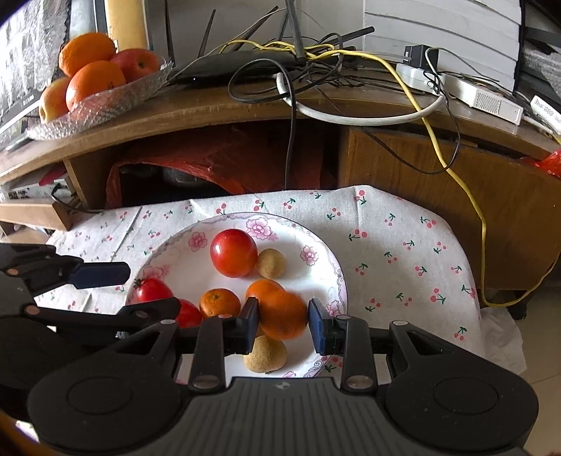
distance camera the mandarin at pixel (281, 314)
I'd estimate 0.131 m.
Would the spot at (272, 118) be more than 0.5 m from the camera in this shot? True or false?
false
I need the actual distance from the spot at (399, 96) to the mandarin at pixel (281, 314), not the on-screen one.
About 0.271 m, straight-line.
